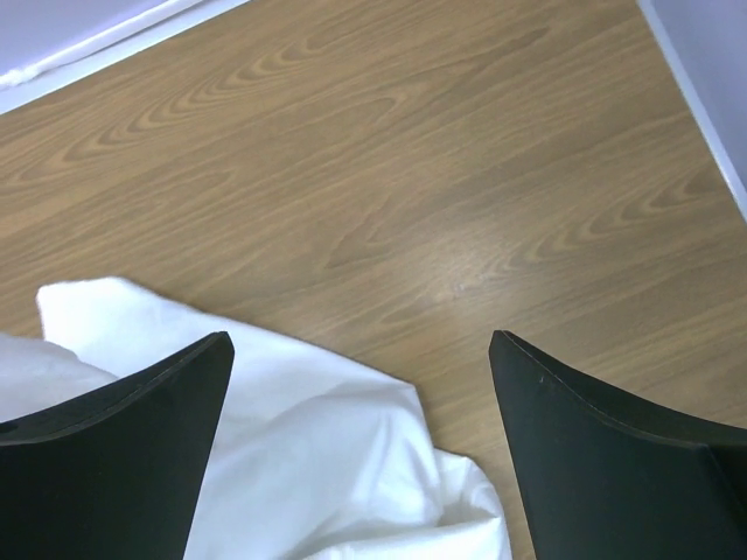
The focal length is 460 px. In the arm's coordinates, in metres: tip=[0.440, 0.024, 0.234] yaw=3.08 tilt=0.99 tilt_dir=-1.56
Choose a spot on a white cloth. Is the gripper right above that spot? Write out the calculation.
White cloth: pixel (325, 467)
Where the gripper would land: (401, 337)
Gap right in the image: about -0.054 m
Gap up in the image: about -0.092 m
Image right, in the arm's axes = (cos(yaw), sin(yaw)) = (cos(3.08), sin(3.08)) = (-0.998, 0.062)
Image up, in the arm's axes = (-sin(yaw), cos(yaw)) = (-0.062, -0.998)
Move = gap right * image right + gap up * image up = -0.054 * (-0.998, 0.062) + (-0.092) * (-0.062, -0.998) = (0.060, 0.088) m
Target = tip + move = (0.440, 0.024) + (0.060, 0.088) = (0.500, 0.112) m
Length of the move = sqrt(0.060^2 + 0.088^2) = 0.107 m
Lined up (within 0.02 m)? 0.107 >= 0.02, so no
